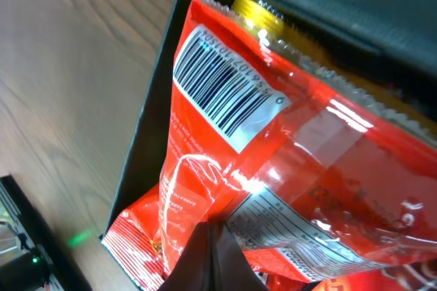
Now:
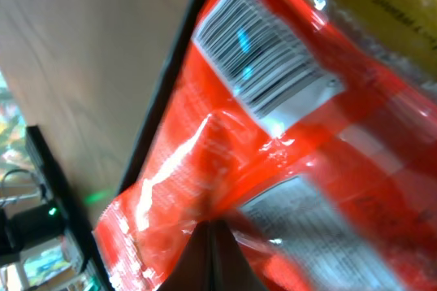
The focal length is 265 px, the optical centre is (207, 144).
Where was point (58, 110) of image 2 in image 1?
[33, 157]
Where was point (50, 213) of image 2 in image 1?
[34, 260]
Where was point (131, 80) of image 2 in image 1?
[107, 120]
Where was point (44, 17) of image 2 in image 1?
[13, 70]
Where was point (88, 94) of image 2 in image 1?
[65, 137]
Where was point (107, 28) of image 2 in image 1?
[79, 75]
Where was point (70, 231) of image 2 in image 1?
[55, 278]
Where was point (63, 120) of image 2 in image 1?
[40, 165]
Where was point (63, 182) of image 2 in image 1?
[44, 228]
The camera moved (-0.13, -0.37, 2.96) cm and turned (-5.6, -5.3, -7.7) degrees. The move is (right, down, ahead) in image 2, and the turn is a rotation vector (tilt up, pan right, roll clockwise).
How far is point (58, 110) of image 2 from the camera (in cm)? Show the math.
In image 1: (33, 157)
Lens distortion: small
Without the rotation = (33, 157) rotated by (5.6, 5.3, 7.7) degrees = (67, 110)
Parallax in x = 67 - 58 = 9 px, too small to triangulate
Depth ~ 43.0 cm
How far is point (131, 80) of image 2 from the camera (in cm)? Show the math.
In image 1: (107, 120)
Lens distortion: small
Without the rotation = (107, 120) rotated by (5.6, 5.3, 7.7) degrees = (138, 83)
Parallax in x = 138 - 131 = 7 px, too small to triangulate
Depth ~ 26.2 cm
